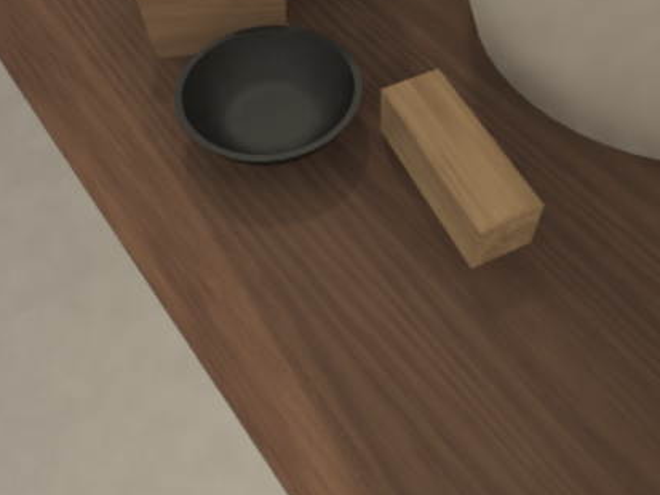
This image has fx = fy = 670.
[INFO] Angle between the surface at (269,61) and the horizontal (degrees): 47
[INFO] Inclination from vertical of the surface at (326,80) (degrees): 43
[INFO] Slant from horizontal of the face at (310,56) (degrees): 55
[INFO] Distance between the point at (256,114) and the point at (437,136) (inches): 3.5
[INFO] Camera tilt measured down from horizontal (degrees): 59
